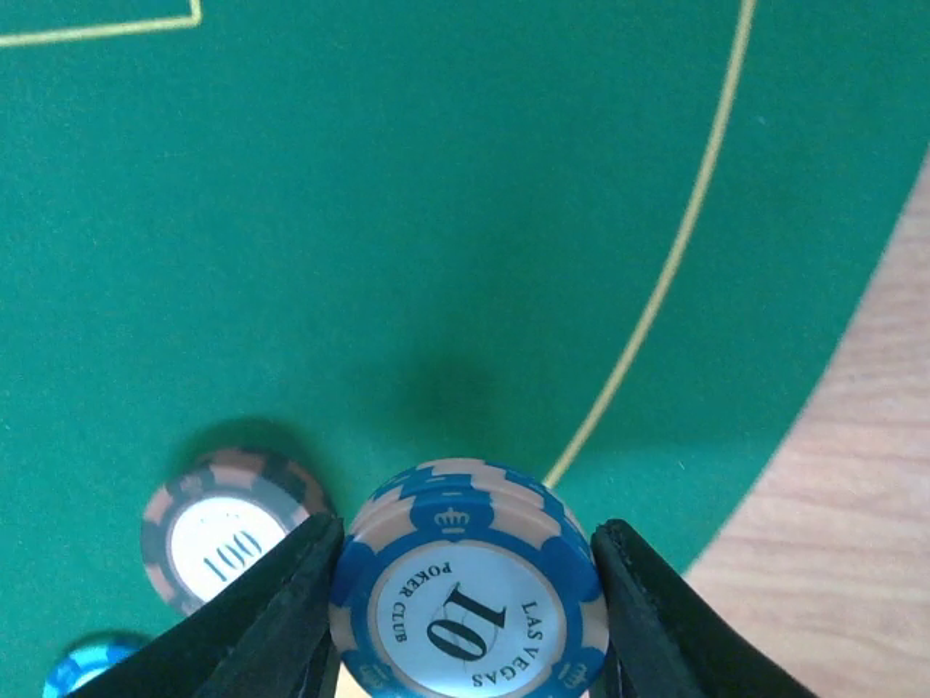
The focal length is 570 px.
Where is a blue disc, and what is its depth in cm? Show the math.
Position in the image: (467, 595)
Endpoints: (333, 589), (600, 589)
Apparent span = 600 - 333 = 267 px
Physical span ≈ 3.7 cm
Depth = focal length × physical span / apparent span = 570 × 3.7 / 267 = 7.9 cm
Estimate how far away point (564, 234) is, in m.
0.107
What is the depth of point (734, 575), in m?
0.123
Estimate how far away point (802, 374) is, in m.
0.110
